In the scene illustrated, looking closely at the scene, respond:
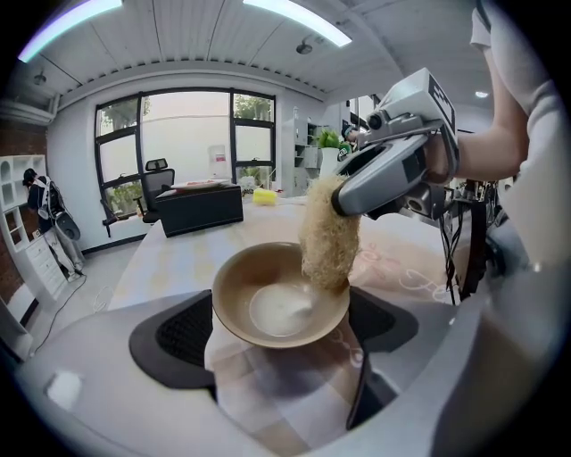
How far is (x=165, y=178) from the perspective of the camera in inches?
64.06

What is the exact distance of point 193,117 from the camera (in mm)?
1799

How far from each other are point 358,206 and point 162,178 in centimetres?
251.0

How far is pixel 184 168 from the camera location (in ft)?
6.781

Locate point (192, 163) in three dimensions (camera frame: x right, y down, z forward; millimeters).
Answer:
(-1650, -1146, 2113)

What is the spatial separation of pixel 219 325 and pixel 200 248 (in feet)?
0.548

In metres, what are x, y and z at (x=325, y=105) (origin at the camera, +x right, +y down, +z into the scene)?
(1.192, -3.191, 2.778)

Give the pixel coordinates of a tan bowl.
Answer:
[278,299]

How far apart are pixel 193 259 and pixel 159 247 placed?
0.107m

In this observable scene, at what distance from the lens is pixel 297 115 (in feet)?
7.070

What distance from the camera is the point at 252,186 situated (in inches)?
106.53

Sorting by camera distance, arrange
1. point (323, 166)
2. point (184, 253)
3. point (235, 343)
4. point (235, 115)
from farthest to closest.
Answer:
1. point (235, 115)
2. point (323, 166)
3. point (184, 253)
4. point (235, 343)

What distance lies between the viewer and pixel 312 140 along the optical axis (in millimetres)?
2522

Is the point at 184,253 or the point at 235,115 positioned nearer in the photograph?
the point at 184,253

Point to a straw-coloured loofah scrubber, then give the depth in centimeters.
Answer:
[329, 235], 9.8 centimeters

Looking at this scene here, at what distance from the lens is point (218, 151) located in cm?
184.8

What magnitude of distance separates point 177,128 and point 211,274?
2961 mm

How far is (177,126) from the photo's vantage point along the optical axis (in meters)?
1.727

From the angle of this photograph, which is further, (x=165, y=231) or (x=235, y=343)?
(x=165, y=231)
